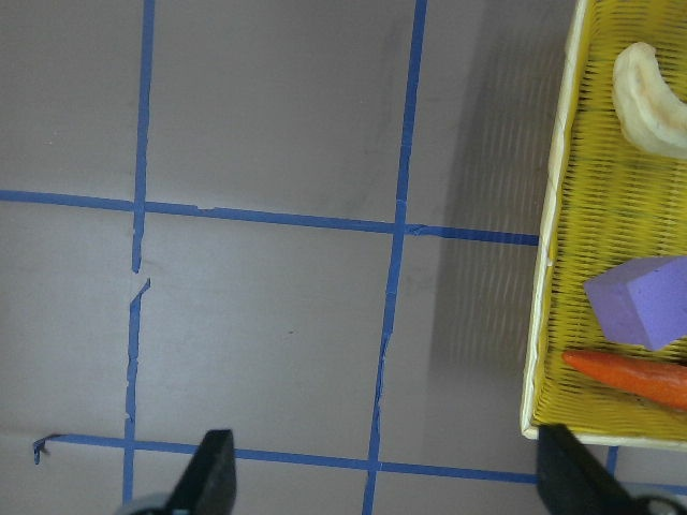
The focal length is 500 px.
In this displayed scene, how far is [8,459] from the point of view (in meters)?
0.495

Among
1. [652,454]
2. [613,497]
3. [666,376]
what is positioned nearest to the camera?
[613,497]

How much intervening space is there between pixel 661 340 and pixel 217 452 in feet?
1.285

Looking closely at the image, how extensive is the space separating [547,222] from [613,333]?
5.10 inches

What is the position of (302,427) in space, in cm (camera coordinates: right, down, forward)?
(-4.2, 16.4, 48.6)

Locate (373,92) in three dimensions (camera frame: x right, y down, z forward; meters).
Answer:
(0.025, -0.150, 0.447)

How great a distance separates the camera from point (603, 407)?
0.444m

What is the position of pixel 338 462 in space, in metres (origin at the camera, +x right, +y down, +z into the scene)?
(-0.006, 0.201, 0.490)

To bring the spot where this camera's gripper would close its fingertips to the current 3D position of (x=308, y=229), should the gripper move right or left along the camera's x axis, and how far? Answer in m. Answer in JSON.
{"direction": "left", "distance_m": 0.046}

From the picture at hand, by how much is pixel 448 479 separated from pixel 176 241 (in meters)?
0.350

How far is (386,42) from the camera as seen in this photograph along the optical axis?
0.442m

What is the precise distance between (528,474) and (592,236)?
0.240 m

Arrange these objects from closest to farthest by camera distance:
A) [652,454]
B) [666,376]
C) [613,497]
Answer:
1. [613,497]
2. [666,376]
3. [652,454]

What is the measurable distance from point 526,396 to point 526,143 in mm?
222

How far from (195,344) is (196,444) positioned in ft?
0.333

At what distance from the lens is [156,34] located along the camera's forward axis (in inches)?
17.45

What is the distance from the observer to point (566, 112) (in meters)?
0.384

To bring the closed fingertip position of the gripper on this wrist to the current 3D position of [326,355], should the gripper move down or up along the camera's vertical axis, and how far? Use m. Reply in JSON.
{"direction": "down", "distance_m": 0.035}

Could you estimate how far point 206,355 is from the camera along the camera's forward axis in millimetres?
479

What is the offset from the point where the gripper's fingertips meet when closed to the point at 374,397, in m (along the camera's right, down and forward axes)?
(0.016, 0.076, 0.321)

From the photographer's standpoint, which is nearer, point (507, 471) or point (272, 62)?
point (272, 62)

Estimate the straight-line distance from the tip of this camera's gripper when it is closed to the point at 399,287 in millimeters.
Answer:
312

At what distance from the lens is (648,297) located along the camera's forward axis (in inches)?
15.55

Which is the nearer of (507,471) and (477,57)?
(477,57)

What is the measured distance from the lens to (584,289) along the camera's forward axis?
0.455m

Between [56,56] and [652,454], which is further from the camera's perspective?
[652,454]

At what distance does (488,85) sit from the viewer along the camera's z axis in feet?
1.460
